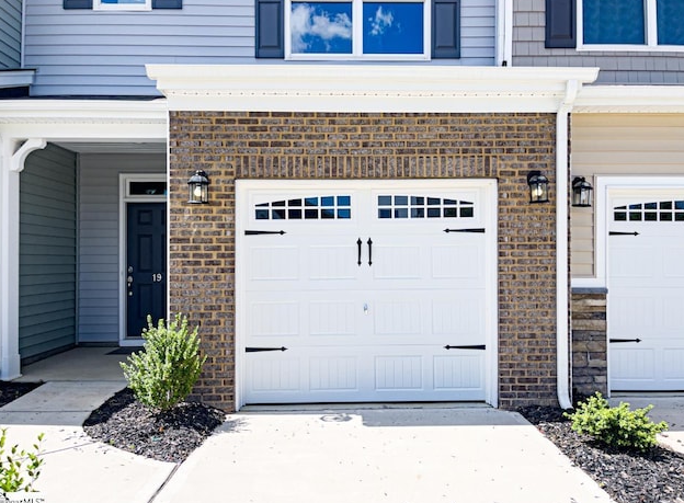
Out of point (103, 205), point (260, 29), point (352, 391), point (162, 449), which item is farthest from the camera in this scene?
point (103, 205)

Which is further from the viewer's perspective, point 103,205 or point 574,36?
point 103,205

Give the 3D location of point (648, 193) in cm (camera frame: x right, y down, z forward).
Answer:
(333, -63, 621)

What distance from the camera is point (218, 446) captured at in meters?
4.58

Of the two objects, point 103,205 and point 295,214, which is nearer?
point 295,214

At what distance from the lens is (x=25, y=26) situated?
7.49 meters

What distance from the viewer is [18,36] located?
743 cm

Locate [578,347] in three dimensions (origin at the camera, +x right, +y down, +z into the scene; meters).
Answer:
(2.47, 1.01, 5.99)

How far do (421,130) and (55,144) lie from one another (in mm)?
5225

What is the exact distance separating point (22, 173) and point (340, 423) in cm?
517

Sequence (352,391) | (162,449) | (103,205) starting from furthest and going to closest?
(103,205) > (352,391) > (162,449)

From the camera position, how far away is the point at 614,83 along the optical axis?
6.50m

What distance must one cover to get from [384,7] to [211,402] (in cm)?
522

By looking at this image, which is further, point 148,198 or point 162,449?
point 148,198

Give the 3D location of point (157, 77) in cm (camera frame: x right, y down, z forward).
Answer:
(-174, -164, 540)

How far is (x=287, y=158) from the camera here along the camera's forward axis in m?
5.58

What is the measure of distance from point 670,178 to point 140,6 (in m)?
6.69

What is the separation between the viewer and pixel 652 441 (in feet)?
13.9

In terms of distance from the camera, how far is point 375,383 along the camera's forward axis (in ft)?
19.0

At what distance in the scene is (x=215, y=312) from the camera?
552 cm

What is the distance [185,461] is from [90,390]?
94.6 inches

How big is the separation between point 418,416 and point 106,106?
4524mm

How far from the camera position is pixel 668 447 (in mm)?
4461
